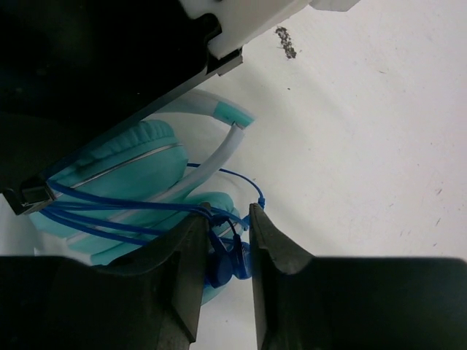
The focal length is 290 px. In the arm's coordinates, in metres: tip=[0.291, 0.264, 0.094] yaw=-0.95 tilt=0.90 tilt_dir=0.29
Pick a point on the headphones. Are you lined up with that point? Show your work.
Headphones: at (122, 195)
Where the gripper would land if it went straight down: (194, 193)
Error right in the image ≈ -0.051 m
Error up in the image ≈ 0.009 m
Image right, in the arm's axes = (cos(yaw), sin(yaw)) = (cos(-0.95), sin(-0.95)) = (0.582, -0.813)
Image up, in the arm's axes = (-sin(yaw), cos(yaw)) = (0.813, 0.582)
Move = error right × image right + error up × image up = -0.051 × (0.582, -0.813) + 0.009 × (0.813, 0.582) = (-0.022, 0.047) m
Target = tip + move = (0.291, 0.264) + (-0.022, 0.047) = (0.269, 0.311) m
Length of the move = √((-0.022)² + 0.047²) = 0.052 m
Lined up (within 0.02 m)? 0.052 ≥ 0.02, so no
